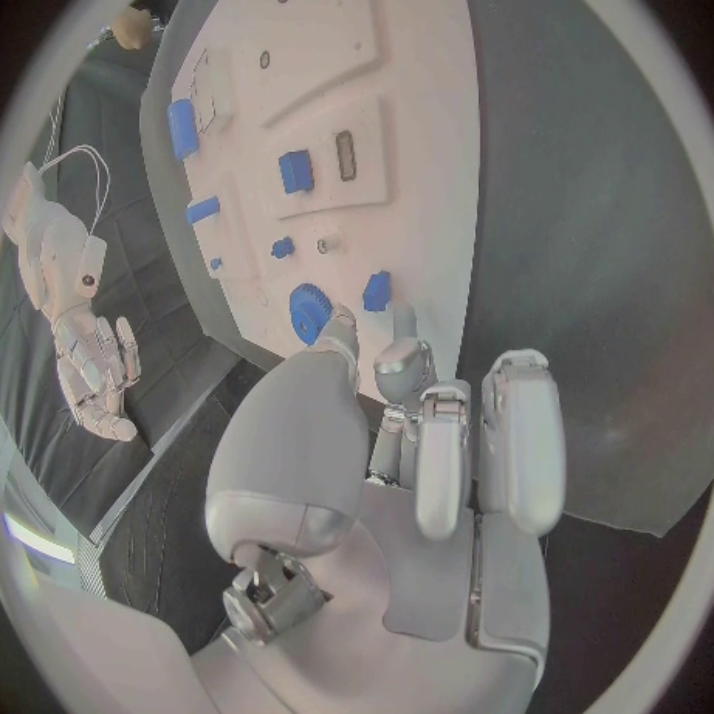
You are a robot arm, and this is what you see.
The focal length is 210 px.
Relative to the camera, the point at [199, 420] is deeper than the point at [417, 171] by nine hundred eight millimetres.
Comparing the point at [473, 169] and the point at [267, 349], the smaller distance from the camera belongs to the point at [473, 169].
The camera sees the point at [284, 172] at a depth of one hundred nineteen millimetres.
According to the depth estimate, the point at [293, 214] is one hundred fifty-eight millimetres from the camera.
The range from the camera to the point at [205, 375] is one thousand two hundred sixty-four millimetres.
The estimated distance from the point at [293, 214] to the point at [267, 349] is two hundred thirty-nine millimetres.
